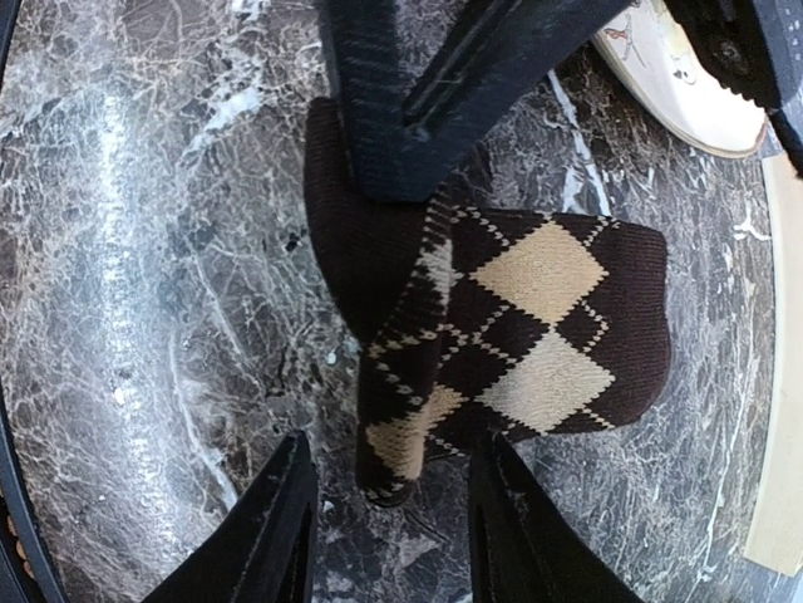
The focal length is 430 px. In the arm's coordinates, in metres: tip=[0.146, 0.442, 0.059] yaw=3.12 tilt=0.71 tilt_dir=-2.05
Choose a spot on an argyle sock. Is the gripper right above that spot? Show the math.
Argyle sock: at (515, 323)
Spot straight below the gripper: (371, 435)
Error right in the picture ≈ 0.053 m
Error up in the picture ≈ 0.024 m
Picture right, in the arm's axes = (cos(yaw), sin(yaw)) = (cos(3.12), sin(3.12)) = (-1.000, 0.022)
Picture up, in the arm's axes = (-sin(yaw), cos(yaw)) = (-0.022, -1.000)
Move = error right × picture right + error up × picture up = 0.053 × (-1.000, 0.022) + 0.024 × (-0.022, -1.000) = (-0.054, -0.023) m
New position = tip + move = (0.146, 0.442) + (-0.054, -0.023) = (0.092, 0.419) m
Length of the move = √((-0.054)² + (-0.023)²) = 0.059 m
Lined up (within 0.02 m)? 0.059 ≥ 0.02, so no
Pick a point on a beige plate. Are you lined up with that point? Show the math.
Beige plate: at (645, 47)
Spot straight below the gripper: (371, 435)
Error right in the picture ≈ 0.141 m
Error up in the picture ≈ 0.156 m
Picture right, in the arm's axes = (cos(yaw), sin(yaw)) = (cos(3.12), sin(3.12)) = (-1.000, 0.022)
Picture up, in the arm's axes = (-sin(yaw), cos(yaw)) = (-0.022, -1.000)
Move = error right × picture right + error up × picture up = 0.141 × (-1.000, 0.022) + 0.156 × (-0.022, -1.000) = (-0.144, -0.153) m
New position = tip + move = (0.146, 0.442) + (-0.144, -0.153) = (0.002, 0.289) m
Length of the move = √((-0.144)² + (-0.153)²) = 0.210 m
Lined up (within 0.02 m)? 0.210 ≥ 0.02, so no
